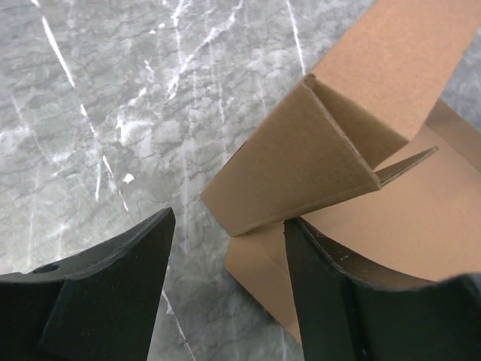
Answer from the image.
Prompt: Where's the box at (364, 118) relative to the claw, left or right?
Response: Right, that's it.

